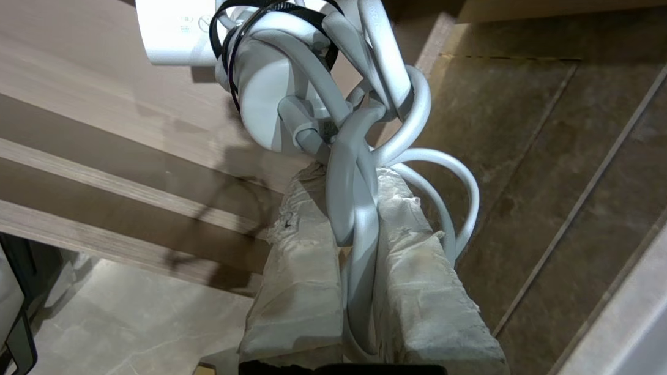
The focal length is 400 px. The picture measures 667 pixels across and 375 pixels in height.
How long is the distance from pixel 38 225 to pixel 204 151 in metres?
0.243

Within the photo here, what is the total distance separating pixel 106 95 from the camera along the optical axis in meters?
0.482

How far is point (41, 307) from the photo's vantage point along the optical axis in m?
0.796

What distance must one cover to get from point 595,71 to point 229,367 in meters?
0.936

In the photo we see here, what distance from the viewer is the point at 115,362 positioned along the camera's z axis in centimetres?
86.9

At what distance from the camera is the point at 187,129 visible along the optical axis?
1.692ft

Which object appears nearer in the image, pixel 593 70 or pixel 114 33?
pixel 593 70

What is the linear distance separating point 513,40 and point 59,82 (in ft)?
1.789

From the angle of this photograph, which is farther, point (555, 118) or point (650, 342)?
point (555, 118)

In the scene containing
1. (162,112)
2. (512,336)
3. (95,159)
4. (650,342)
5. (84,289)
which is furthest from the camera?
(84,289)

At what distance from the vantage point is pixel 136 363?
2.889 ft

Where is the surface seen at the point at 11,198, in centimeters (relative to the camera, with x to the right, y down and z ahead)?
(-26.6, 0.9, 31.2)

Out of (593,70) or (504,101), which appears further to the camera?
(504,101)

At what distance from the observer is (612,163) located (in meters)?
0.306

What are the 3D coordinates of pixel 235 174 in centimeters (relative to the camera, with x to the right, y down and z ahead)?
(-13.7, -1.8, 54.7)

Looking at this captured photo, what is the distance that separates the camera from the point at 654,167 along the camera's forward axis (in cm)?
27.8

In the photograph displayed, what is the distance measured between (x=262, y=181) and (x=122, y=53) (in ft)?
0.774

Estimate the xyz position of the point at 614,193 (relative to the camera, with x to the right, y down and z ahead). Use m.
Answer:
(0.206, 0.004, 0.298)

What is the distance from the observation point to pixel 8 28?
0.440 meters

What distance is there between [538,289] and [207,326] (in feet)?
2.526

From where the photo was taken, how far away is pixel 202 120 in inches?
20.33

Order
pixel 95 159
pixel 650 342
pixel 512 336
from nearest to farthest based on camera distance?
pixel 650 342 < pixel 512 336 < pixel 95 159

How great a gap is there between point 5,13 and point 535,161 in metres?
0.592
